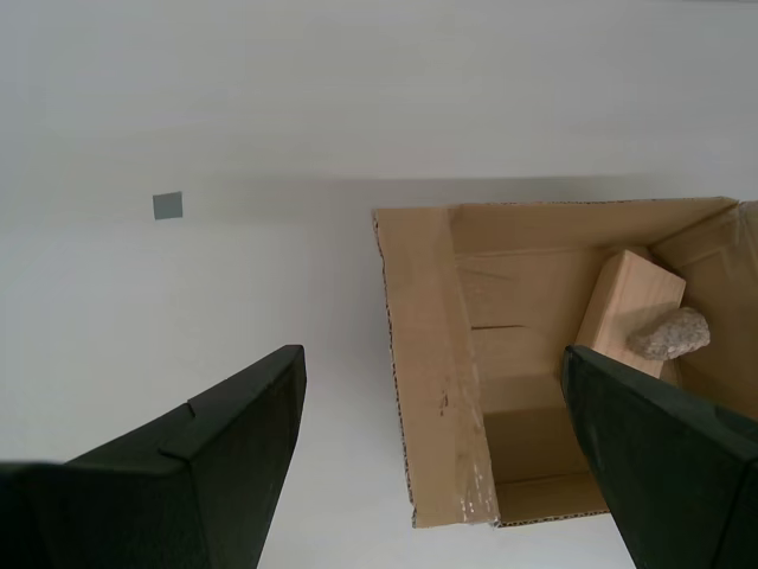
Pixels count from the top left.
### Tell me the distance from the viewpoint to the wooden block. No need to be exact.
15 inches.

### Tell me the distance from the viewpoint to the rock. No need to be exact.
14 inches.

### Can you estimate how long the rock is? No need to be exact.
2 inches.

